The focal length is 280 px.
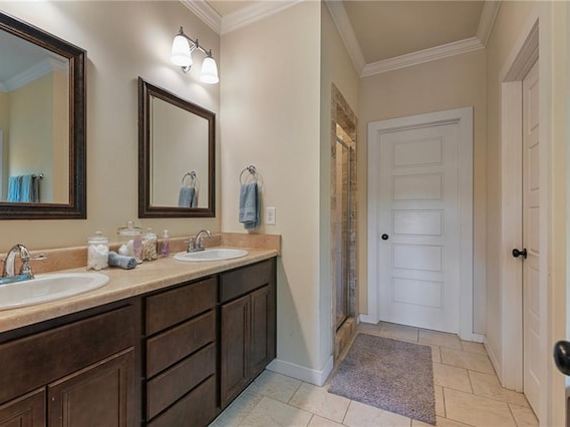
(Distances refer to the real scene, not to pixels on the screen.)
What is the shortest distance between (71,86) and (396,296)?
3.16 m

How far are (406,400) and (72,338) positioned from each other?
1837mm

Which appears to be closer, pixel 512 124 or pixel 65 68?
pixel 65 68

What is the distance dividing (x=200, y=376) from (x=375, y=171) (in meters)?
2.49

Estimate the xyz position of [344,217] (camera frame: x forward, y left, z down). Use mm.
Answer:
(2857, -598, 35)

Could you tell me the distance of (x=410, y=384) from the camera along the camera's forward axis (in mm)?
1920

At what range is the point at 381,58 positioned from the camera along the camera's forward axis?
2.91m

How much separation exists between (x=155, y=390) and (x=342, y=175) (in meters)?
2.30

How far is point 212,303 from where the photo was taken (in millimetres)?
1440

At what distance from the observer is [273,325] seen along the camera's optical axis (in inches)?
78.9

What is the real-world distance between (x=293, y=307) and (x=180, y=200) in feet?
3.60

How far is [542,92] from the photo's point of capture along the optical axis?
114cm

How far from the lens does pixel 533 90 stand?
1.70 meters

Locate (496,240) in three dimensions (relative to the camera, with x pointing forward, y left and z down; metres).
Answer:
(2.14, -1.56, 0.20)

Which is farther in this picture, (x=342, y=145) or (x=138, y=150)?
(x=342, y=145)

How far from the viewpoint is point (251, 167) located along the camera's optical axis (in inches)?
84.4

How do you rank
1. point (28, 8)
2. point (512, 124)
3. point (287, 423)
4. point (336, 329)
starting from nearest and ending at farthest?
point (28, 8), point (287, 423), point (512, 124), point (336, 329)

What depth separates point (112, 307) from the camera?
99cm

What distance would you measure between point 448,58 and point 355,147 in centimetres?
117

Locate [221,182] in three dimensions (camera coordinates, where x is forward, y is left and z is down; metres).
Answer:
(2.27, 0.53, -0.25)

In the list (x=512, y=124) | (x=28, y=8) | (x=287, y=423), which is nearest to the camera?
(x=28, y=8)

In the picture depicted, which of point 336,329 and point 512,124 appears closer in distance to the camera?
point 512,124

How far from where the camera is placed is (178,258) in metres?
1.63
